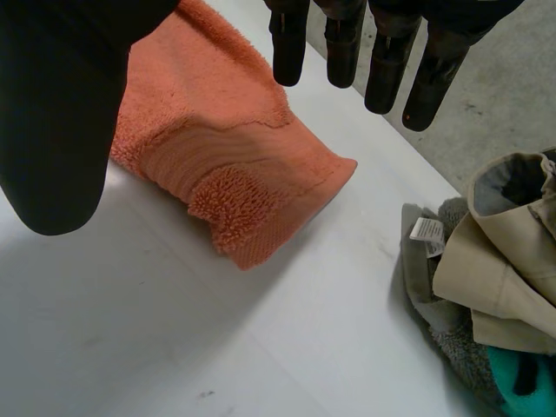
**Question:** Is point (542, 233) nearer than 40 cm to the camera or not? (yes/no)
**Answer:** Yes

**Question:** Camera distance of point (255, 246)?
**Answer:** 17.5 cm

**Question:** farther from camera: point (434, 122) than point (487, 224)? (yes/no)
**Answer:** Yes

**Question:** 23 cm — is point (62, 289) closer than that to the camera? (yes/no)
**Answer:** Yes

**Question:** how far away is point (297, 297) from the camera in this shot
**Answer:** 18.7 cm

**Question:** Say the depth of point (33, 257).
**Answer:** 12.0 cm

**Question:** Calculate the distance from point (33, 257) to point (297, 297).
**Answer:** 12.3 cm

